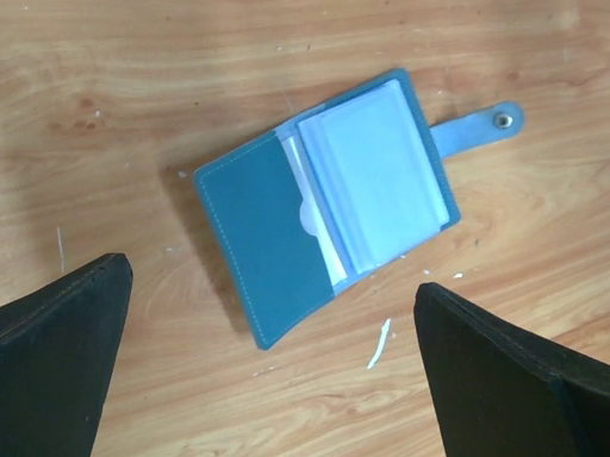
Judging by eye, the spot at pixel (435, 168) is 322 millimeters from the camera.
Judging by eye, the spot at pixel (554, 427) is 82 millimeters from the camera.
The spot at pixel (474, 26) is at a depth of 340 millimeters.
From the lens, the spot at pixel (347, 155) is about 295 millimeters away.
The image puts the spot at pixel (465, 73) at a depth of 340 millimeters.
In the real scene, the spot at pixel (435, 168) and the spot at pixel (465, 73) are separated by 70 millimeters, point to point.
